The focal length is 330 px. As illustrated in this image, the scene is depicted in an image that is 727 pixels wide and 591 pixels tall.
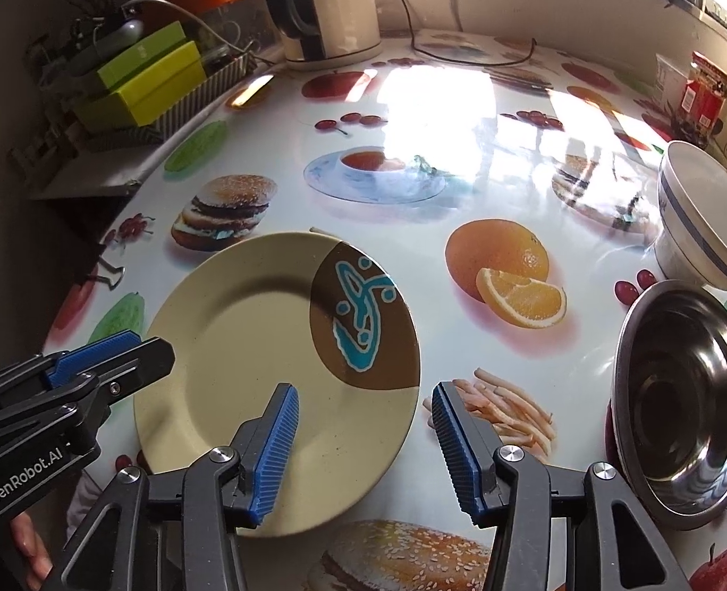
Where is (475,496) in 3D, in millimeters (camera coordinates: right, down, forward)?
(28, 49, 66)

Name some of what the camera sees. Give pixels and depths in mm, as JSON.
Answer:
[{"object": "counter", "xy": [416, 120], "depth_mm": 267}]

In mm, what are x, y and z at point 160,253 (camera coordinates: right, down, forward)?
(-168, -36, 233)

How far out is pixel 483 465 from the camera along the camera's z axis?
71 millimetres

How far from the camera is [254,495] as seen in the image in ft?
0.218

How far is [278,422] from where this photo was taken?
94 mm

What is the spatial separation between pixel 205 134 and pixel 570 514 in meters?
0.434

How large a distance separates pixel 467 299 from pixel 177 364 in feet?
0.531

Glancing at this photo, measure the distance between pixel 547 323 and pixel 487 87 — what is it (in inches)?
11.32

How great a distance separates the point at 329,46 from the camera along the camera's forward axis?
342 mm

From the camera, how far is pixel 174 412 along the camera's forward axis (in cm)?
13.7

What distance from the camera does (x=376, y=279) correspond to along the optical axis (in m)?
0.143

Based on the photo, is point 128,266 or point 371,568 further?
point 128,266

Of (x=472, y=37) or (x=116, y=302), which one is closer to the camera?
(x=116, y=302)

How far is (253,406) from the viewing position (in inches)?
5.38

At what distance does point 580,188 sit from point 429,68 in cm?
25.5

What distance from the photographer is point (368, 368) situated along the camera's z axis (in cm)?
13.0

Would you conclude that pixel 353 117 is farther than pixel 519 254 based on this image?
Yes
